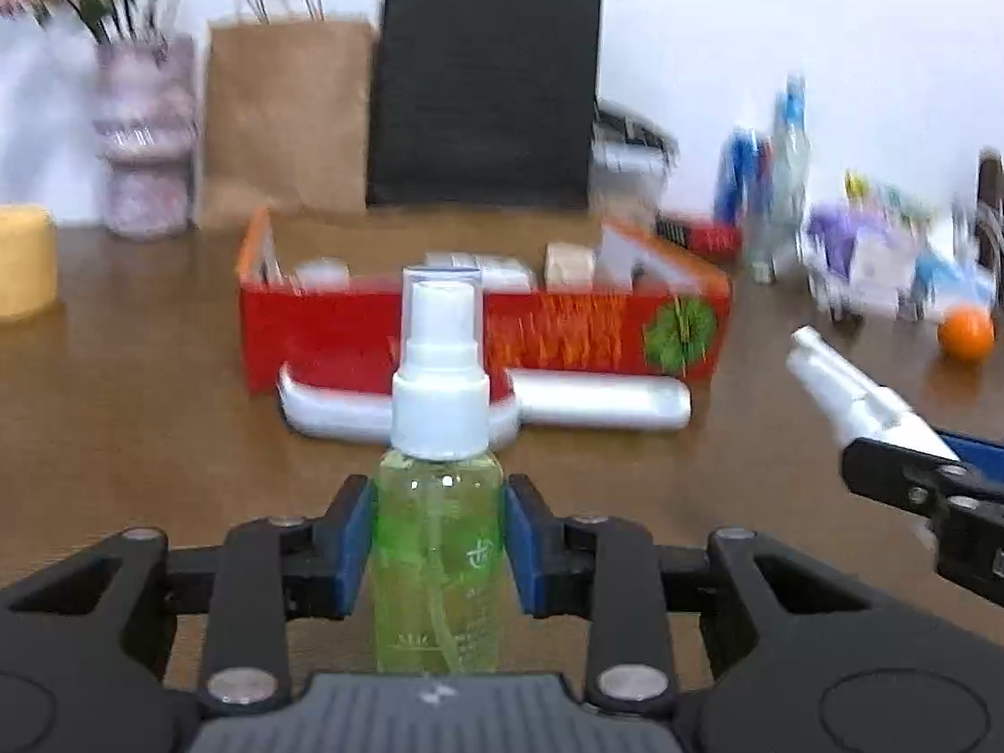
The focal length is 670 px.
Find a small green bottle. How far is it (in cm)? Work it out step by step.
Pixel: (436, 555)
Opposite edges: (377, 469), (502, 473)
Apparent size = √((502 - 377)² + (473 - 469)²) = 125 px
Actual size ≈ 2.6 cm
Depth = focal length × actual size / apparent size = 670 × 2.6 / 125 = 13.9 cm
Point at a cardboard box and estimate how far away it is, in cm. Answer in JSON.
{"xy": [655, 313], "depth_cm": 42.1}
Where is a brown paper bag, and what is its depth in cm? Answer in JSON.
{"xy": [288, 87], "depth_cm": 74.7}
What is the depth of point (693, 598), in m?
0.094
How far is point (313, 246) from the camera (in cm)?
59.5
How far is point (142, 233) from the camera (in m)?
0.741
